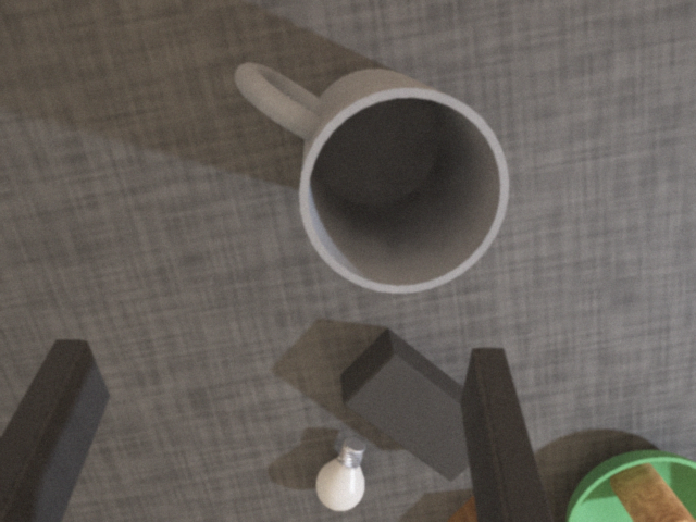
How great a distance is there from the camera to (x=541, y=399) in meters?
0.376

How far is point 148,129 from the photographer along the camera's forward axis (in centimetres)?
30.5

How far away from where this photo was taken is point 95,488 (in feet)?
1.259

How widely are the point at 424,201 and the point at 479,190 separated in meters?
0.062

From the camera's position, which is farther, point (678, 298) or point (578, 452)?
point (578, 452)

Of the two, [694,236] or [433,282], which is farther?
[694,236]

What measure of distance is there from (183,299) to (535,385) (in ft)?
0.728

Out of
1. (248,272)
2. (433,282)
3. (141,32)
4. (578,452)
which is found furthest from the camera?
(578,452)

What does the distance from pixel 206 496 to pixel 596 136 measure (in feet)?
1.067

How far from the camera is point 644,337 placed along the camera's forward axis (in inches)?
14.33

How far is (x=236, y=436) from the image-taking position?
375mm

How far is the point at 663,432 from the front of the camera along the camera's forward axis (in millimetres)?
391

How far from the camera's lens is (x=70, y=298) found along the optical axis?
33.6 centimetres

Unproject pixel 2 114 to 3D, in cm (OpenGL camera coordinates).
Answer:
(-17.4, 7.4, -29.9)

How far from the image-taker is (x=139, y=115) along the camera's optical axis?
30.2 centimetres

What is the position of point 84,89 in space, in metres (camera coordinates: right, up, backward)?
(-0.132, 0.086, -0.296)

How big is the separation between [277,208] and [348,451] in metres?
0.154
